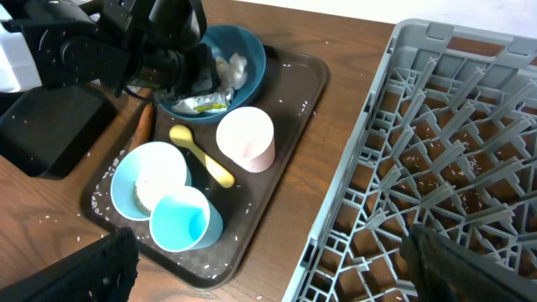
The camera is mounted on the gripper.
Image vertical correction to aim the jaws at the brown serving tray located at column 204, row 267 - down
the brown serving tray located at column 204, row 267 forward distance from tips along the gripper's axis - 20.3 cm
the brown serving tray located at column 204, row 267 side relative to gripper (left/right) - left
